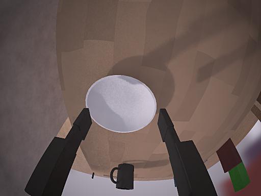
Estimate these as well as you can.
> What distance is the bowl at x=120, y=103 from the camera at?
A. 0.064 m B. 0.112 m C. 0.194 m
C
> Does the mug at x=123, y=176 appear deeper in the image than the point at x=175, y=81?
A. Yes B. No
A
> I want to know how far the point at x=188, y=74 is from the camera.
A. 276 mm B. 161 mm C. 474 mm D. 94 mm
B
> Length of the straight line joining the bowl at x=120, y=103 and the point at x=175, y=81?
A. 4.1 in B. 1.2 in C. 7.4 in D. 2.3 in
A
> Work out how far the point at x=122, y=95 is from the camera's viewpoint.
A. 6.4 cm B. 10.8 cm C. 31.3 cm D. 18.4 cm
D
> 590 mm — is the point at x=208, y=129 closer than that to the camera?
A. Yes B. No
A
